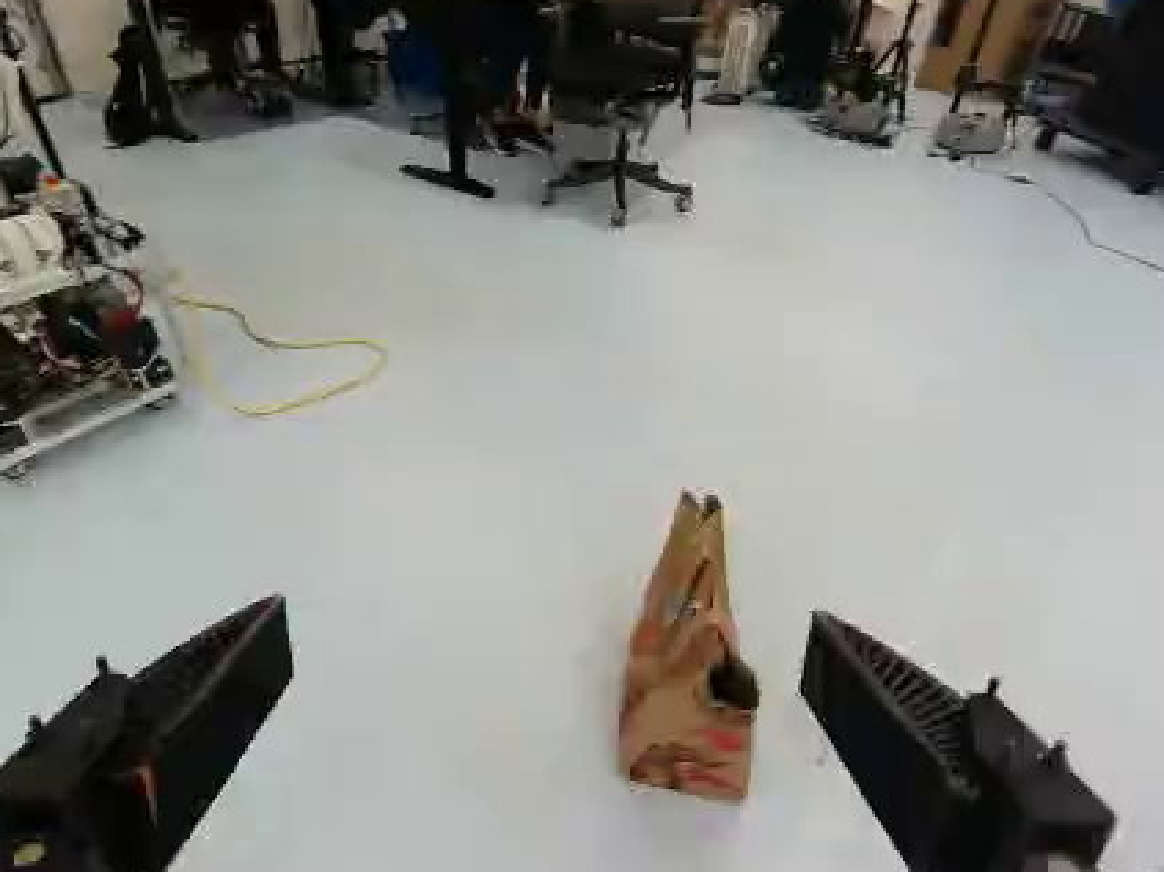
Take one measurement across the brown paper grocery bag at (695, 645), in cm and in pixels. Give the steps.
True size ≈ 41.7 cm
Edges: (680, 790), (712, 497)
Apparent size = √((712 - 680)² + (790 - 497)²) = 295 px
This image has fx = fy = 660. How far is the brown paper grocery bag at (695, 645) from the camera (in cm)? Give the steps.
Distance = focal length × true size / apparent size = 660 × 41.7 / 295 = 93.3 cm
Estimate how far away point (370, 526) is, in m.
1.350
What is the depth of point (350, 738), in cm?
101.2
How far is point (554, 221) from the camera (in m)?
2.723
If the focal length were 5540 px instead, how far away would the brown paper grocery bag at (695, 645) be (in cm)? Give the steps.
Distance = focal length × true size / apparent size = 5540 × 41.7 / 295 = 783.1 cm
